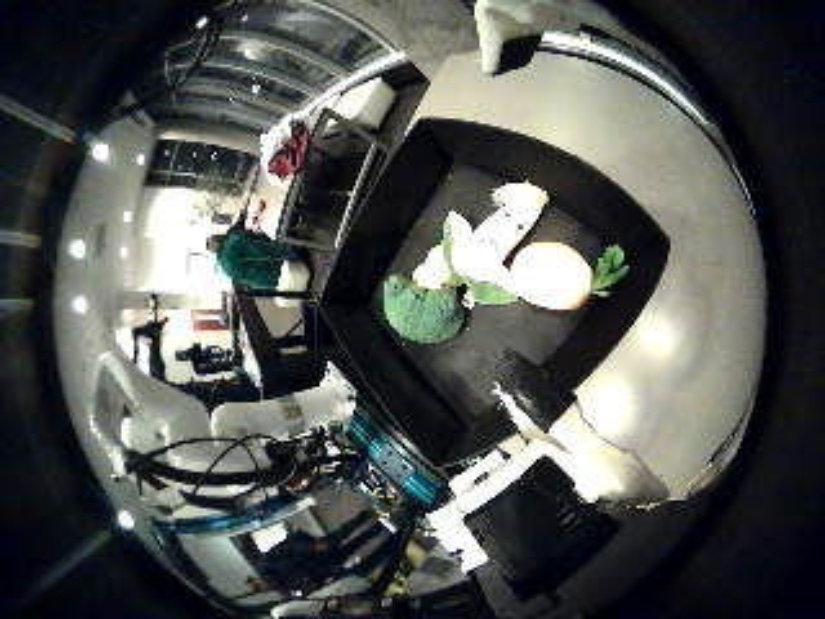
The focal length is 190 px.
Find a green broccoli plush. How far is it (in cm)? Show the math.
Pixel: (429, 315)
Opposite edges: (414, 341), (427, 289)
Size in the image = √((427 − 414)² + (341 − 289)²) = 54 px
Real size ≈ 8.9 cm
Depth = focal length × real size / size in the image = 190 × 8.9 / 54 = 31.3 cm
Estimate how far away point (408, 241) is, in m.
0.411
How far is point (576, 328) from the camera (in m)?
0.231
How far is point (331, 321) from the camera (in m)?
0.370
